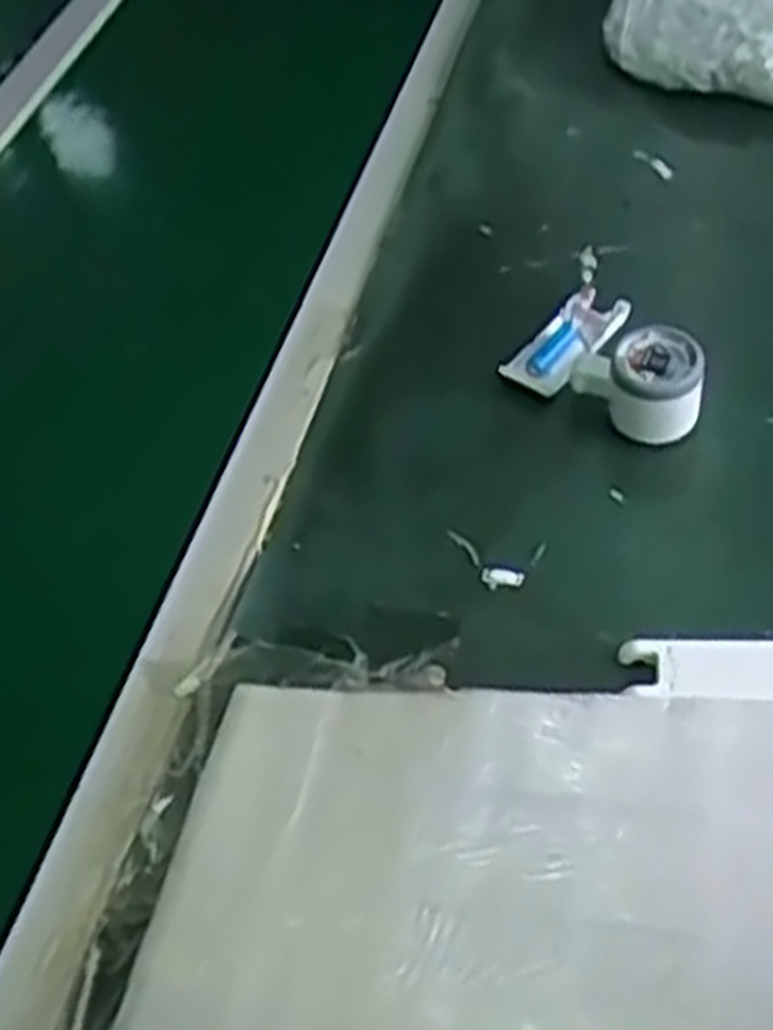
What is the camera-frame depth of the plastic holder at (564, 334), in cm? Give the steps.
Edges: (531, 391), (624, 298)
Physical size across the view ≈ 9.0 cm
Apparent size = √((624 − 531)² + (391 − 298)²) = 132 px
Focal length ≈ 1230 px
Distance from the camera = focal length × physical size ÷ apparent size = 1230 × 9.0 ÷ 132 = 83.9 cm
